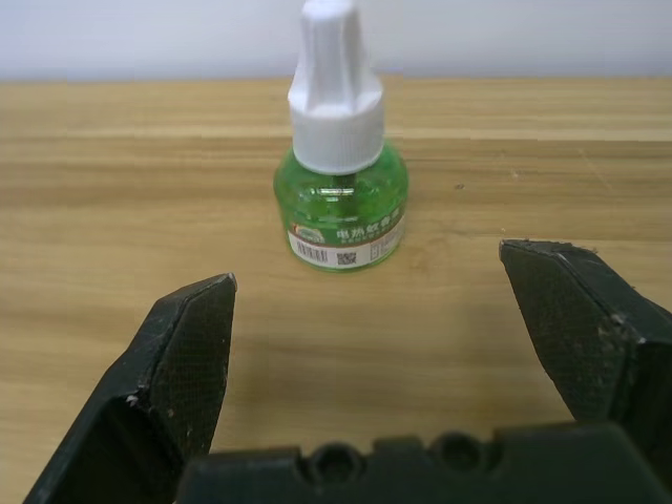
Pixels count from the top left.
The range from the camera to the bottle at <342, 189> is 13.1 centimetres.
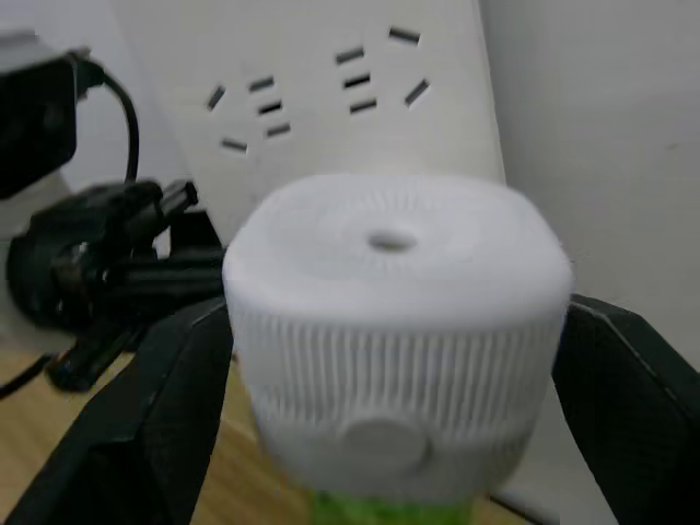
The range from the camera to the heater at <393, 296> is 6.2 centimetres.
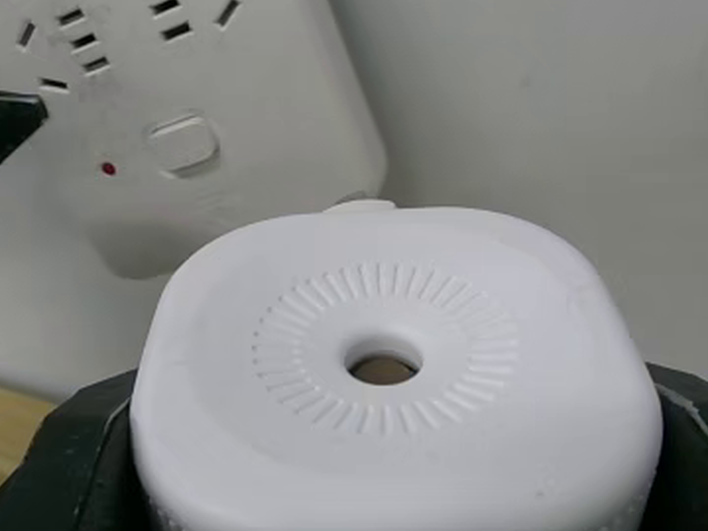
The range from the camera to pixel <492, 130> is 21.3 centimetres.
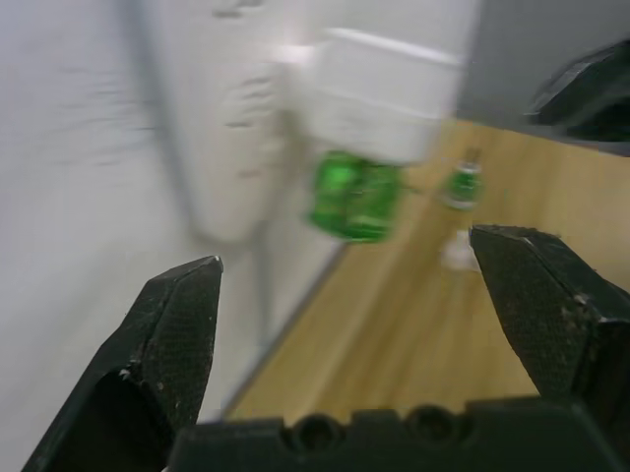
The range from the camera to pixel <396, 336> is 38.8 centimetres.
